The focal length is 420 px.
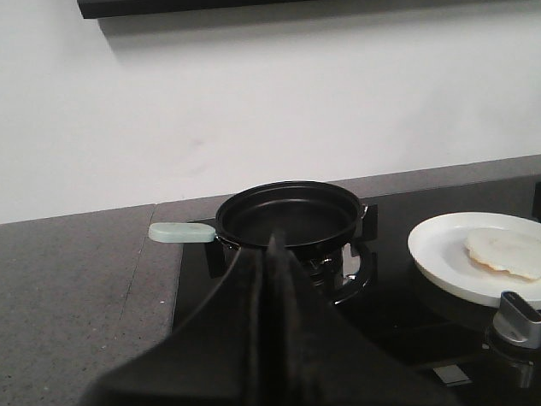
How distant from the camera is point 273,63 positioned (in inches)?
26.82

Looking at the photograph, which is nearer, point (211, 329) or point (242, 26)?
point (211, 329)

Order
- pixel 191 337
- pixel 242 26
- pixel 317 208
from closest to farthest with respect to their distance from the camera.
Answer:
pixel 191 337, pixel 317 208, pixel 242 26

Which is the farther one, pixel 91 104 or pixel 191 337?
pixel 91 104

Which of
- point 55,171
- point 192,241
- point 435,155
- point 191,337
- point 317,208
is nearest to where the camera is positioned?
point 191,337

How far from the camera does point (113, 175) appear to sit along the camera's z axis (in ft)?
2.400

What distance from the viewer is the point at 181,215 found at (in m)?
0.708

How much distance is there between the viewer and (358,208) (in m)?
0.467

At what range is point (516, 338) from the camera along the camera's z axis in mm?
375

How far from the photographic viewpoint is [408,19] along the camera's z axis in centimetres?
67.3

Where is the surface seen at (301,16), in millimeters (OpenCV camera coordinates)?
(49, -294, 652)

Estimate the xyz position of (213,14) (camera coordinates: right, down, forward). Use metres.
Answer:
(-0.088, -0.290, 0.635)

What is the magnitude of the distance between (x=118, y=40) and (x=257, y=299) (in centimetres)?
64.4

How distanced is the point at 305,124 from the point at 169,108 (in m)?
0.235

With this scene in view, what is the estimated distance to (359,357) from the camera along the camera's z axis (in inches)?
2.64

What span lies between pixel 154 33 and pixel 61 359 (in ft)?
1.530

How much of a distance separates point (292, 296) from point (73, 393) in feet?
1.224

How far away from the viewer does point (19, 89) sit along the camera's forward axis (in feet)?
2.124

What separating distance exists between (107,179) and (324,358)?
732 mm

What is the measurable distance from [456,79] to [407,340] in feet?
1.688

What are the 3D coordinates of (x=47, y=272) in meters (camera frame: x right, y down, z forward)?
(-0.303, 0.094, 0.579)

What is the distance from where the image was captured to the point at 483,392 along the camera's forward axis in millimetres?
346

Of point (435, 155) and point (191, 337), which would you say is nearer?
point (191, 337)
